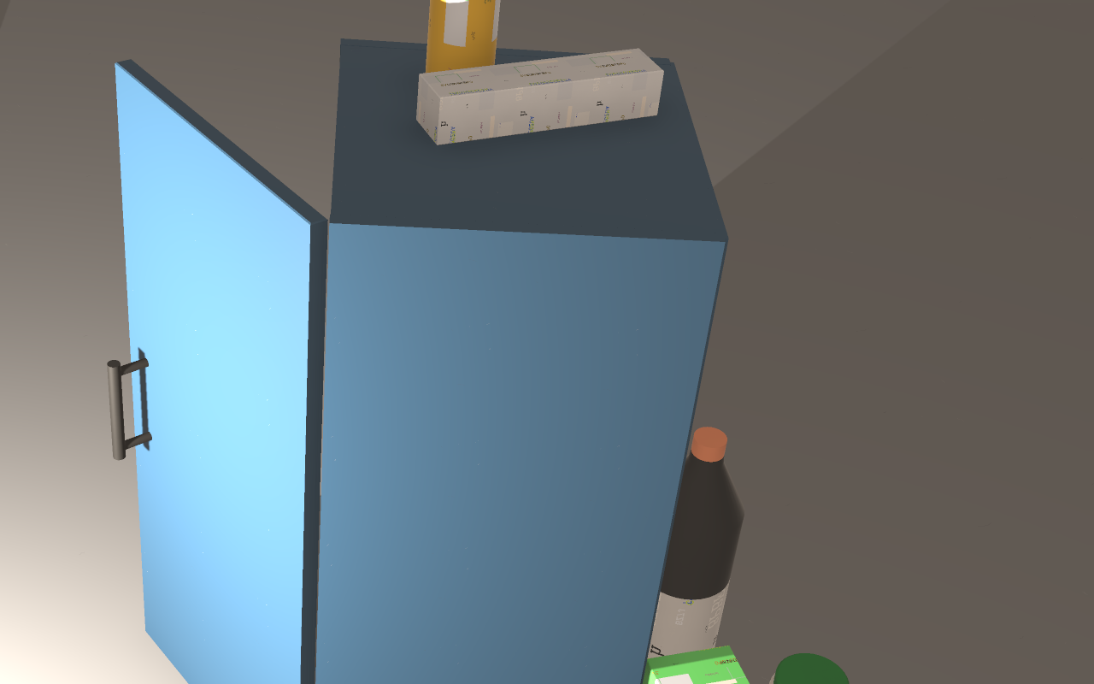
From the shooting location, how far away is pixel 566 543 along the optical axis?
1292 millimetres

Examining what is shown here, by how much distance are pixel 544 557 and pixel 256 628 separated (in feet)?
0.895

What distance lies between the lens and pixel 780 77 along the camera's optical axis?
9.221ft

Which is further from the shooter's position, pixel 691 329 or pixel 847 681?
pixel 847 681

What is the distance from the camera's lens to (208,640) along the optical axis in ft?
4.896

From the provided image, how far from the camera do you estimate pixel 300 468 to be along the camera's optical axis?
48.54 inches

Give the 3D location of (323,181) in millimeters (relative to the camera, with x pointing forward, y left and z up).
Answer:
(2369, 322, 231)

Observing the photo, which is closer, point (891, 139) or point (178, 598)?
point (178, 598)

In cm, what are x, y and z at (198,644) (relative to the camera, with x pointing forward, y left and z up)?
(151.5, 32.1, -27.8)

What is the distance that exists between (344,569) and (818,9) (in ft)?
6.746

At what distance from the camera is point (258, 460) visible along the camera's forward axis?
128.7 centimetres

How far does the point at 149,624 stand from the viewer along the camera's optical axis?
5.260 feet

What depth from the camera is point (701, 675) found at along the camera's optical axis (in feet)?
4.547

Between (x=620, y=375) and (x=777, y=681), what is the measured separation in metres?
0.452

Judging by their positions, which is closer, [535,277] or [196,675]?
[535,277]

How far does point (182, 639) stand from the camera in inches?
60.82

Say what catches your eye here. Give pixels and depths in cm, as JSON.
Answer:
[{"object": "box", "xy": [538, 95], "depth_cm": 122.5}]

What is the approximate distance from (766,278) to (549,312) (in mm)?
1156
